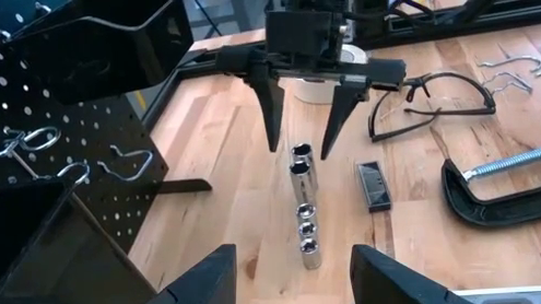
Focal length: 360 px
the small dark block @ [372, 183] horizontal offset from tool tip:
right: 9.7 centimeters
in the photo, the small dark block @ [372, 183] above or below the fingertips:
above
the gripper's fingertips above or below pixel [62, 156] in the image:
below
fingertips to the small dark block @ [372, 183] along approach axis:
26.7 centimeters
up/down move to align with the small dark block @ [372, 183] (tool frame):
down: 5.7 centimeters
